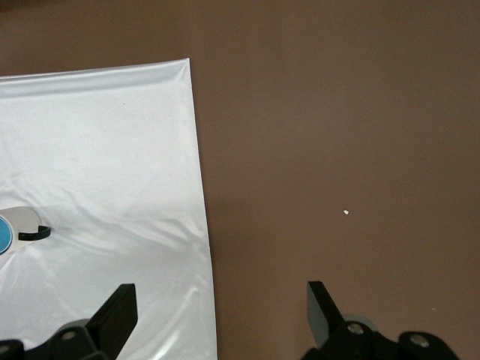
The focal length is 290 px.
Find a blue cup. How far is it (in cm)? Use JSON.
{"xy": [4, 234], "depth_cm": 54.3}
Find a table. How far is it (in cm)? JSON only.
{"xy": [337, 112], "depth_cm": 61.0}
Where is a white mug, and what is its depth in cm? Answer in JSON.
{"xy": [24, 222], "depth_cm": 58.6}
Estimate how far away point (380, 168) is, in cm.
61.8
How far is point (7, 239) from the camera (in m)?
0.55
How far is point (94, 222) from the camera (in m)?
0.64
